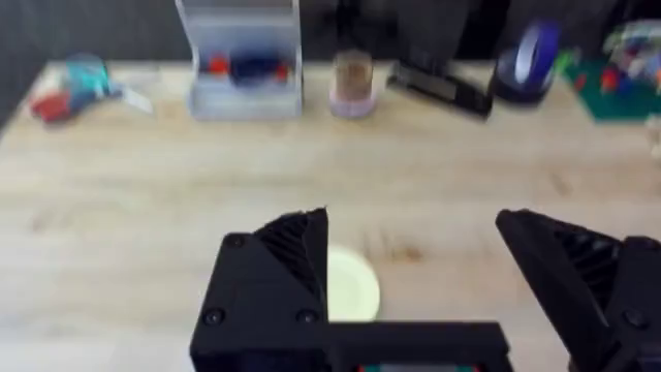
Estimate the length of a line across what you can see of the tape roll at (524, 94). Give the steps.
Actual size ≈ 9.2 cm
Edge pixels: (496, 68), (545, 96)
Size in pixels = √((545 − 496)² + (96 − 68)²) = 56 px
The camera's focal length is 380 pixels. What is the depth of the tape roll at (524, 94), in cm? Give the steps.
Distance = focal length × actual size ÷ size in pixels = 380 × 9.2 ÷ 56 = 62.4 cm
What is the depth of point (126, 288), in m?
0.444
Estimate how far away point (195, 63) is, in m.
0.630
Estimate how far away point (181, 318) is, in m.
0.425
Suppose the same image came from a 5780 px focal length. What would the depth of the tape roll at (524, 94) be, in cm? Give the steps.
Distance = focal length × actual size ÷ size in pixels = 5780 × 9.2 ÷ 56 = 949.6 cm
